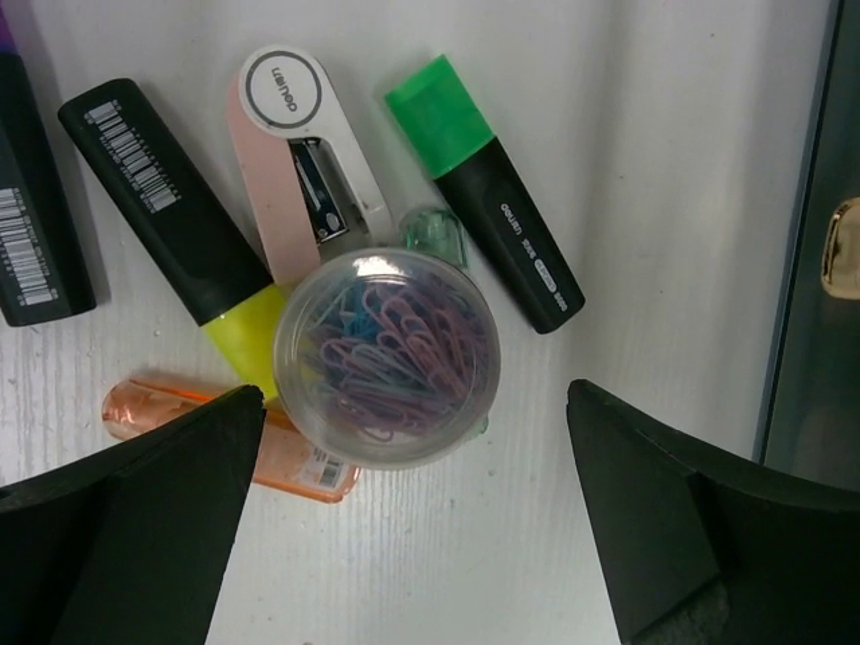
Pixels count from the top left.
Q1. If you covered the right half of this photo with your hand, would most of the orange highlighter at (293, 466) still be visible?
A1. yes

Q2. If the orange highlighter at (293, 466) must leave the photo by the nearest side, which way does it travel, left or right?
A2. left

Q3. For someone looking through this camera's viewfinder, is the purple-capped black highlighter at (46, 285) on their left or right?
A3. left

